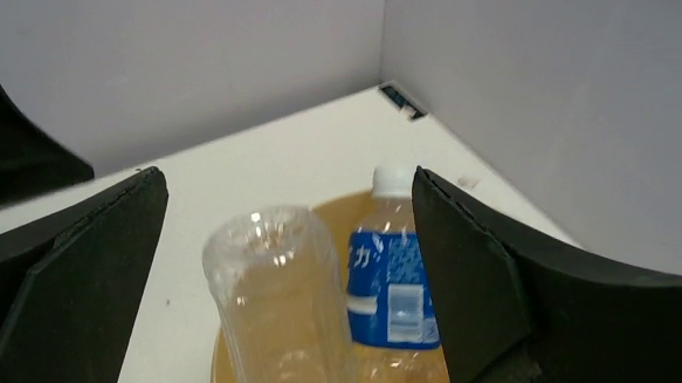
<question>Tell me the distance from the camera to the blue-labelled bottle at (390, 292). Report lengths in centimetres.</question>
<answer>28.3</answer>
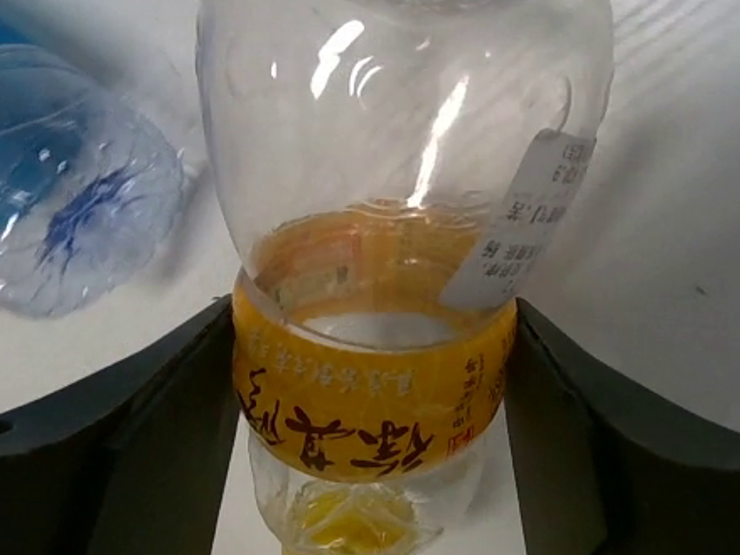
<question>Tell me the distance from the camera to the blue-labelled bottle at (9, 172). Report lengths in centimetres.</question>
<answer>15.7</answer>
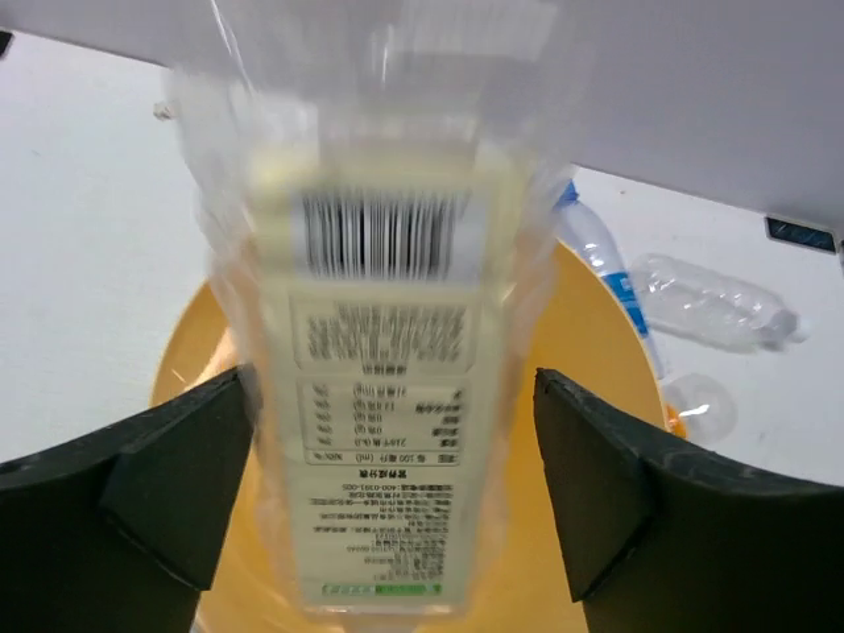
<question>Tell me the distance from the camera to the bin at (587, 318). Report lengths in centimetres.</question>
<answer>28.4</answer>
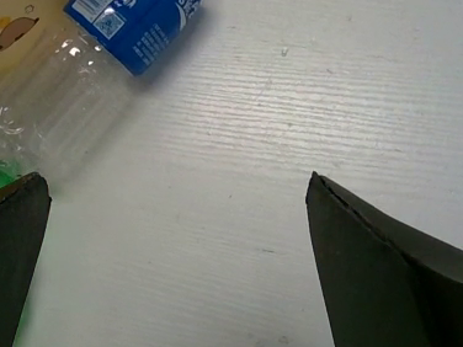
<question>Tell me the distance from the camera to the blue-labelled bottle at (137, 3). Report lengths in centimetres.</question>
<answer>27.8</answer>
